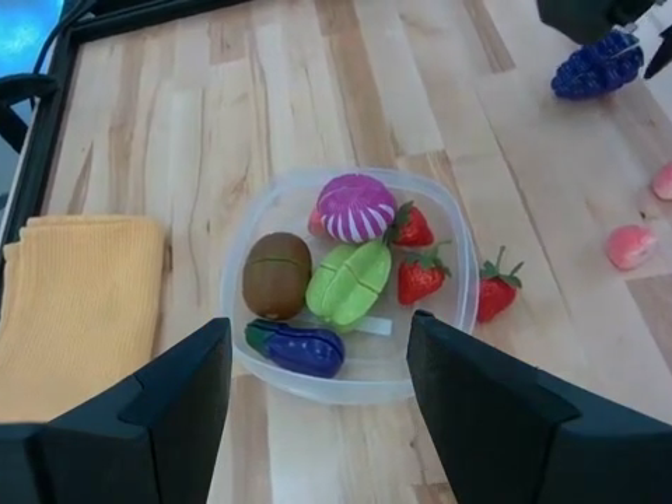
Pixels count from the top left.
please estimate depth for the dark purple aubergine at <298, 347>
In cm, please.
30.5 cm.
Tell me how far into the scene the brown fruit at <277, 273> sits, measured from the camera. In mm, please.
317 mm.
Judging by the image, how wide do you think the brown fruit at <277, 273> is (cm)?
4.8 cm.
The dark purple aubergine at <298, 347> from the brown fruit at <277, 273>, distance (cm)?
5.3 cm.
